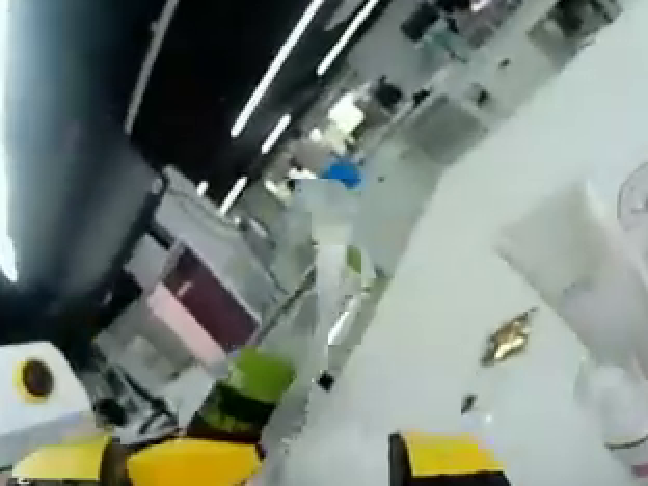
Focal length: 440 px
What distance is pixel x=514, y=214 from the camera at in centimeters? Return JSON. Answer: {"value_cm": 66}
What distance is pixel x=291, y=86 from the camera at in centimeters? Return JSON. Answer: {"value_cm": 497}
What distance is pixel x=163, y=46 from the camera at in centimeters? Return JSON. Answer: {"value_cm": 331}
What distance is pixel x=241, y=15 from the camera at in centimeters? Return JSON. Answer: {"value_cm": 369}
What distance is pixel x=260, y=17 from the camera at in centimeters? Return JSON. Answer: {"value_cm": 389}
